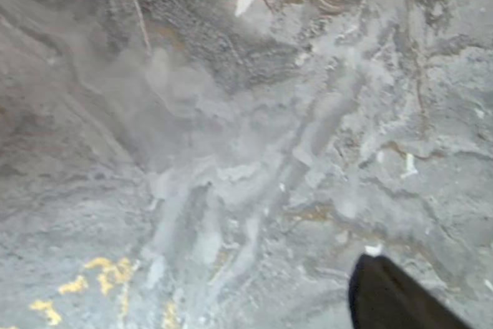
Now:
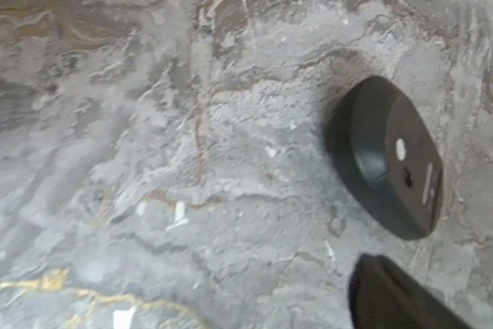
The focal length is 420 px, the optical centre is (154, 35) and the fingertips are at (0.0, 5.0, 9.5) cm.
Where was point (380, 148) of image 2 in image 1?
out of view
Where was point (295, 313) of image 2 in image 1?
out of view
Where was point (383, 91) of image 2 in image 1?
out of view
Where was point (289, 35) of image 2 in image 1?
[486, 6]
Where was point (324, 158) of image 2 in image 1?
out of view
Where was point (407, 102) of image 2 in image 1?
out of view
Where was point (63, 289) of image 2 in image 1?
[327, 222]
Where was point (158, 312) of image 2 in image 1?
[400, 251]
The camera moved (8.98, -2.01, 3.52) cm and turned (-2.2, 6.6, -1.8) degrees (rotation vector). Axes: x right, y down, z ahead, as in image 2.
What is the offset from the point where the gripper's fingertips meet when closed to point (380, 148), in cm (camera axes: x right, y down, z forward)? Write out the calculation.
In image 1: out of view, so can't triangulate
Estimated depth ≈ 20.6 cm
Right of the camera ≈ 11.1 cm
Down from the camera ≈ 5.2 cm
Offset = (right, down, depth) - fingertips = (11.1, 5.2, 20.6) - (0.0, 5.0, 9.5) = (11.1, 0.2, 11.1) cm
Between the fingers? no
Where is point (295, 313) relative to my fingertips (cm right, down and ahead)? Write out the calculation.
In image 1: out of view, so can't triangulate
Estimated depth ≈ 21.8 cm
Right of the camera ≈ 7.3 cm
Down from the camera ≈ 13.5 cm
Offset = (right, down, depth) - fingertips = (7.3, 13.5, 21.8) - (0.0, 5.0, 9.5) = (7.3, 8.5, 12.3) cm
Between the fingers? no
